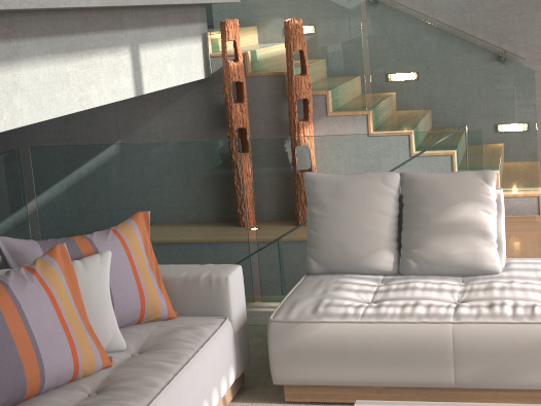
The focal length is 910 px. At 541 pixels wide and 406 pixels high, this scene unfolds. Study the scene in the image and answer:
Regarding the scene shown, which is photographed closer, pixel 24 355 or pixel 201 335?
pixel 24 355

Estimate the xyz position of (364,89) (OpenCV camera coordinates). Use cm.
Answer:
(74, -89, 710)

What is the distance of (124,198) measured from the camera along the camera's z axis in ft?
18.1

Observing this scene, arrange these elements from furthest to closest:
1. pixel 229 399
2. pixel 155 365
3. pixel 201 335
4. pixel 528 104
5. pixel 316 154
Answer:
pixel 528 104
pixel 316 154
pixel 229 399
pixel 201 335
pixel 155 365

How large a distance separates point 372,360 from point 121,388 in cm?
107

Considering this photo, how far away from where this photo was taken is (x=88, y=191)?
18.2ft

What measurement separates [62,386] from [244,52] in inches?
168

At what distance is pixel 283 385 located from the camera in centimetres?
421

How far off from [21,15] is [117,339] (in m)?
1.89

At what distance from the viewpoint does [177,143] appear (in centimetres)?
534

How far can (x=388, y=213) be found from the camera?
14.4ft

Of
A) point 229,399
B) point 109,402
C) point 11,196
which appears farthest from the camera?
point 11,196

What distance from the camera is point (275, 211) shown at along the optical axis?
5266mm

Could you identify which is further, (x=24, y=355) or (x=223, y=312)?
(x=223, y=312)

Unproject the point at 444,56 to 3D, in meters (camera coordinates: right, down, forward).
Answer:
(1.34, -1.13, 6.87)

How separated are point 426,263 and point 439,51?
3011mm

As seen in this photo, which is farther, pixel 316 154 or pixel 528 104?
pixel 528 104

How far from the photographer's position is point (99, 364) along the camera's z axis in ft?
11.4

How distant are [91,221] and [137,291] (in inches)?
70.6

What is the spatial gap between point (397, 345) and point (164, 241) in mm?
2116

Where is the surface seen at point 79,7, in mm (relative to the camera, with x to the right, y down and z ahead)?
(-990, -1019, 4773)

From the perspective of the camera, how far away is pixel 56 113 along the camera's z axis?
4.99 meters

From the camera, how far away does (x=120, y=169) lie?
5472 mm
